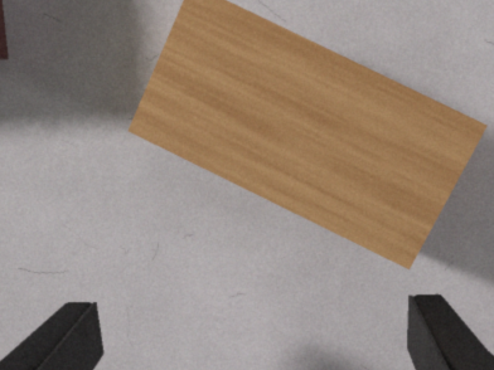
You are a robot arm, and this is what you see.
- How far ahead of your fingertips is the block at x=304, y=126, counting only the way the gripper faces? Reply in plain English.
- About 8 mm, forward only.
- Determine the vertical component, in the gripper camera image, of the block at x=304, y=126's offset from the gripper's pointing line. Reply in plain English.
- I'd say 40 mm up.
- Up or down from the gripper's aim in the wrist cam: how far to pixel x=207, y=243? Reply in plain English.
- 6 mm up in the wrist view.
